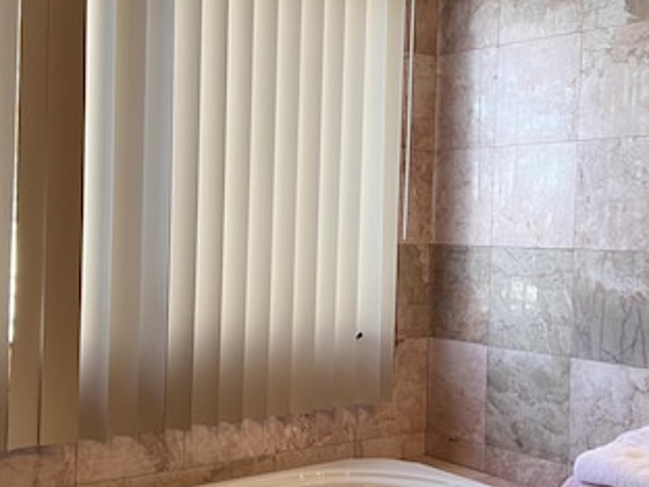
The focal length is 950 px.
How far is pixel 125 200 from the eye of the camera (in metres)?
2.39

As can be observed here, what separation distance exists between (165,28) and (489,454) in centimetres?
163

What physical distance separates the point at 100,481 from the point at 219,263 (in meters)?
0.64

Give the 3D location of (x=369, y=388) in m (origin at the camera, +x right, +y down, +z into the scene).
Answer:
(0.14, 0.45, 2.96)

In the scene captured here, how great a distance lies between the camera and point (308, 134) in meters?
2.79

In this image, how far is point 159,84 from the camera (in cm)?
245

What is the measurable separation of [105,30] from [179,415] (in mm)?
1009

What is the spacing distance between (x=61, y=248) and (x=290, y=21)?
94 centimetres

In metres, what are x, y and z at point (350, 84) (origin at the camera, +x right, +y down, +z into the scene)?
(0.08, -0.48, 2.89)

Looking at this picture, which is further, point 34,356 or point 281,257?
point 281,257

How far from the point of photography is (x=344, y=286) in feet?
9.53

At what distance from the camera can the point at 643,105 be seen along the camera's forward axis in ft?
8.48

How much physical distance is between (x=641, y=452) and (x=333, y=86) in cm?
134

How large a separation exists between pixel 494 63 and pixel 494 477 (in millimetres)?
1293

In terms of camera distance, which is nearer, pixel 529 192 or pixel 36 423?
pixel 36 423

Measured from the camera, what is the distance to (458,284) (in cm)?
310

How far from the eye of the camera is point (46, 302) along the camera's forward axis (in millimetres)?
2271

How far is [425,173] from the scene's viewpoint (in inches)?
125

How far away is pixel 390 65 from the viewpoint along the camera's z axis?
297 centimetres

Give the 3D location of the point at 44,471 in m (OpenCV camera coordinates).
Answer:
(-0.69, 0.56, 2.36)
